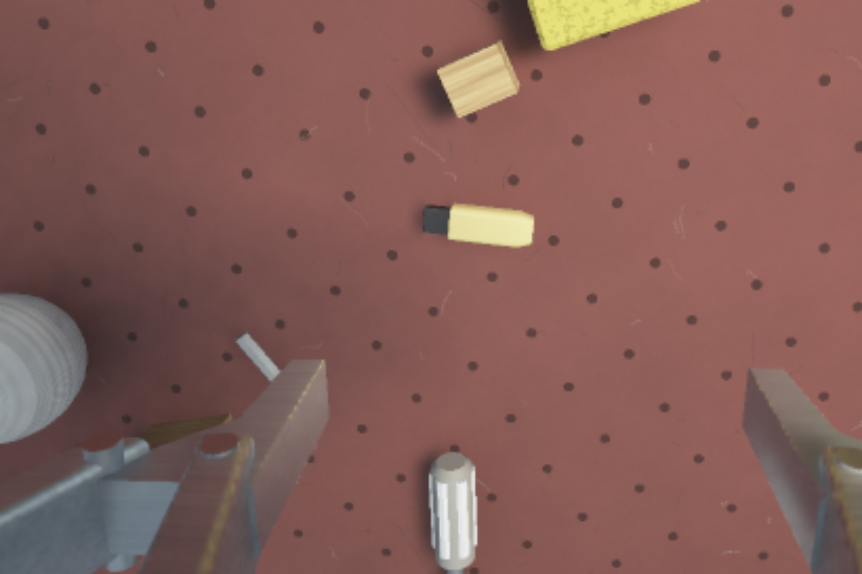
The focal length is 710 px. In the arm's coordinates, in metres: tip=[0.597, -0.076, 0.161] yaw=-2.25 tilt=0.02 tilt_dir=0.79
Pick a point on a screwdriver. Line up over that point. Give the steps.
Screwdriver: at (453, 522)
Going straight down, the gripper lands at: (547, 144)
Error right in the picture ≈ -0.042 m
Error up in the picture ≈ -0.185 m
Picture right, in the arm's axes = (cos(yaw), sin(yaw)) = (cos(-2.25), sin(-2.25)) = (-0.628, -0.778)
Picture up, in the arm's axes = (-sin(yaw), cos(yaw)) = (0.778, -0.628)
Move = error right × picture right + error up × picture up = -0.042 × (-0.628, -0.778) + (-0.185) × (0.778, -0.628) = (-0.118, 0.149) m
Goal = tip + move = (0.597, -0.076) + (-0.118, 0.149) = (0.479, 0.073) m
Distance to move = √((-0.118)² + 0.149²) = 0.190 m
Lined up before moving (within 0.02 m)? 0.190 ≥ 0.02, so no
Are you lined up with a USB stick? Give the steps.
USB stick: at (480, 223)
Going straight down, the gripper lands at: (547, 144)
Error right in the picture ≈ -0.029 m
Error up in the picture ≈ -0.035 m
Picture right, in the arm's axes = (cos(yaw), sin(yaw)) = (cos(-2.25), sin(-2.25)) = (-0.628, -0.778)
Picture up, in the arm's axes = (-sin(yaw), cos(yaw)) = (0.778, -0.628)
Move = error right × picture right + error up × picture up = -0.029 × (-0.628, -0.778) + (-0.035) × (0.778, -0.628) = (-0.009, 0.045) m
Goal = tip + move = (0.597, -0.076) + (-0.009, 0.045) = (0.588, -0.031) m
Distance to move = √((-0.009)² + 0.045²) = 0.046 m
Lined up (within 0.02 m)? 0.046 ≥ 0.02, so no
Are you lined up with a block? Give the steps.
Block: at (478, 78)
Going straight down, the gripper lands at: (547, 144)
Error right in the picture ≈ -0.028 m
Error up in the picture ≈ 0.031 m
Picture right, in the arm's axes = (cos(yaw), sin(yaw)) = (cos(-2.25), sin(-2.25)) = (-0.628, -0.778)
Picture up, in the arm's axes = (-sin(yaw), cos(yaw)) = (0.778, -0.628)
Move = error right × picture right + error up × picture up = -0.028 × (-0.628, -0.778) + 0.031 × (0.778, -0.628) = (0.042, 0.002) m
Goal = tip + move = (0.597, -0.076) + (0.042, 0.002) = (0.639, -0.074) m
Distance to move = √(0.042² + 0.002²) = 0.042 m
Lined up (within 0.02 m)? 0.042 ≥ 0.02, so no
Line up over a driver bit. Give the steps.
Driver bit: at (257, 356)
Going straight down, the gripper lands at: (547, 144)
Error right in the picture ≈ -0.139 m
Error up in the picture ≈ -0.105 m
Picture right, in the arm's axes = (cos(yaw), sin(yaw)) = (cos(-2.25), sin(-2.25)) = (-0.628, -0.778)
Picture up, in the arm's axes = (-sin(yaw), cos(yaw)) = (0.778, -0.628)
Move = error right × picture right + error up × picture up = -0.139 × (-0.628, -0.778) + (-0.105) × (0.778, -0.628) = (0.006, 0.174) m
Goal = tip + move = (0.597, -0.076) + (0.006, 0.174) = (0.603, 0.098) m
Distance to move = √(0.006² + 0.174²) = 0.174 m
Lined up before moving (within 0.02 m)? 0.174 ≥ 0.02, so no
